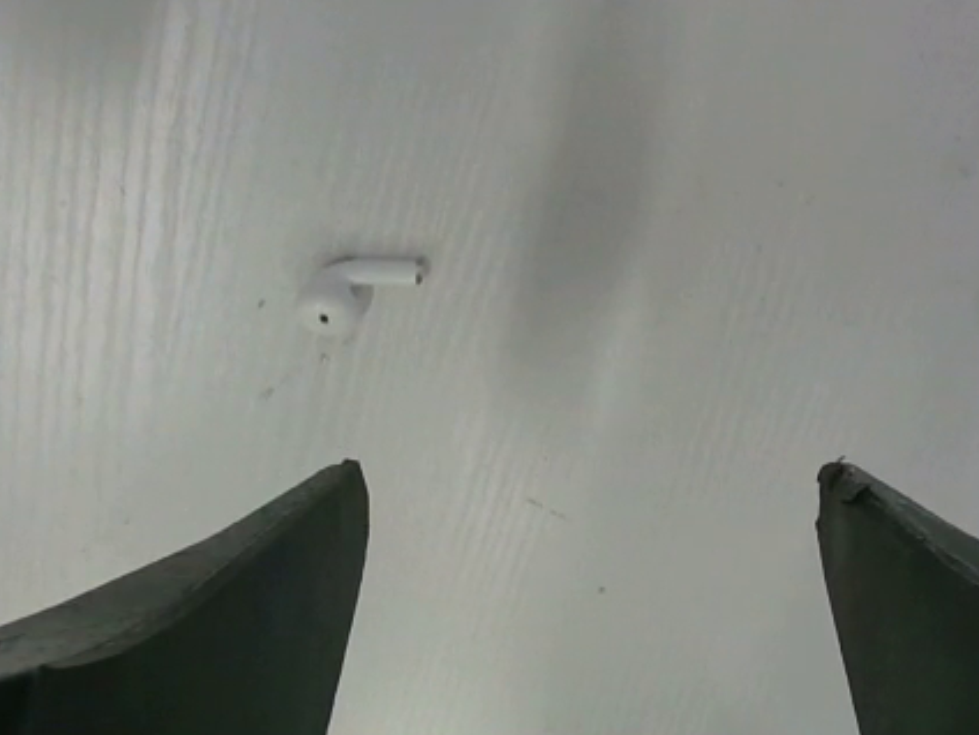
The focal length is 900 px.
I need to move sideways to line up with the smooth white stemmed plastic earbud at pixel [338, 294], and the move is 0.07 metres left.
Seen from the camera, the smooth white stemmed plastic earbud at pixel [338, 294] lies at a depth of 0.23 metres.
